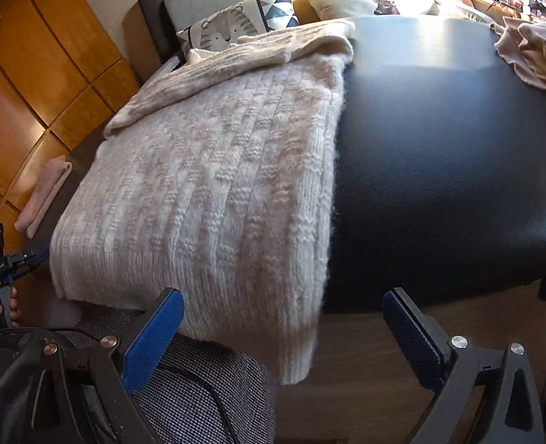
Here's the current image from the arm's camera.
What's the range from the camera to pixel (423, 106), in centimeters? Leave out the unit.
16.8
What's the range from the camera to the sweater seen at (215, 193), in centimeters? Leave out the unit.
17.3
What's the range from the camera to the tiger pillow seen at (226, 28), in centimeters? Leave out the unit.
72.0
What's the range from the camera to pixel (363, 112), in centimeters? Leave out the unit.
18.8
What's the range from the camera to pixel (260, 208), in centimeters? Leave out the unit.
15.2
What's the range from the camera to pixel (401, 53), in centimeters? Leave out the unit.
23.3
